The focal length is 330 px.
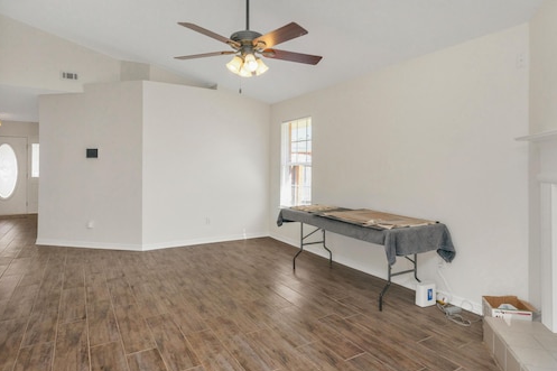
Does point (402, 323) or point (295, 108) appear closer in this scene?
point (402, 323)

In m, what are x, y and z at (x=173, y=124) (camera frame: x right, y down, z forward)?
(-1.75, -1.02, 5.54)

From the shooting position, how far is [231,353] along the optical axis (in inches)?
96.5

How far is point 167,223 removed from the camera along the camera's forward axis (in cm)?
556

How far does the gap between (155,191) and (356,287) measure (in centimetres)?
352

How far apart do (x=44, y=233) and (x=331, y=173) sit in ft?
15.8

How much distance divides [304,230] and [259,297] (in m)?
2.03

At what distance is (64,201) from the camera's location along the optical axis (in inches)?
219

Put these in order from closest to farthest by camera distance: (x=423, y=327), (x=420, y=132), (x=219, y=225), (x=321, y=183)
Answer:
(x=423, y=327) → (x=420, y=132) → (x=321, y=183) → (x=219, y=225)

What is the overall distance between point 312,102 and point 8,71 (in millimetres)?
4460

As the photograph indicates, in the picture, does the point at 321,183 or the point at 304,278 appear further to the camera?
the point at 321,183

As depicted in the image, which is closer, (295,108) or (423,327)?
(423,327)

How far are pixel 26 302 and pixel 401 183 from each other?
406 cm

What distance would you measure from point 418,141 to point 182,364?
9.72 feet

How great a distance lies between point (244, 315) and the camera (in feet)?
10.0

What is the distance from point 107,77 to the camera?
5.56 m

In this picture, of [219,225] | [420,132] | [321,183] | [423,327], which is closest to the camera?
[423,327]

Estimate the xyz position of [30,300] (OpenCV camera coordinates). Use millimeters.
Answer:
(-2445, 1132, 3440)

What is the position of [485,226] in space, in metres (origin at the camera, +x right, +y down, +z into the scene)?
(1.86, 0.37, 2.90)

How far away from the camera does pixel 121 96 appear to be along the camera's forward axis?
537cm

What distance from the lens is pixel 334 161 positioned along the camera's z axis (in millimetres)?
4747

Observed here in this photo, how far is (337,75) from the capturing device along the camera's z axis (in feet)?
14.2

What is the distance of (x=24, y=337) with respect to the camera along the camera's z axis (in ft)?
8.91
